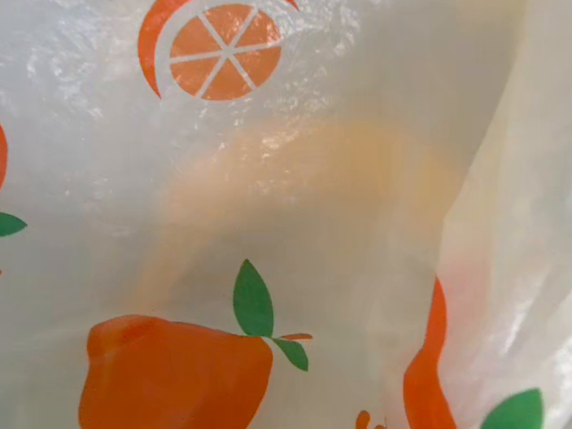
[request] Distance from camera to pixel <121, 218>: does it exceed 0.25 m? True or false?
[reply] False
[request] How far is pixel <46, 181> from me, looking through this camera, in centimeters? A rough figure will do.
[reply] 16
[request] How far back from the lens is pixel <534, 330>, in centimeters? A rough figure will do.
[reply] 6
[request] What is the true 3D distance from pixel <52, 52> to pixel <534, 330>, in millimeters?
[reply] 155
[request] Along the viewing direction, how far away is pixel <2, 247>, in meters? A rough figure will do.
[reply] 0.16
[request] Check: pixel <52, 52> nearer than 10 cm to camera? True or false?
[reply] False
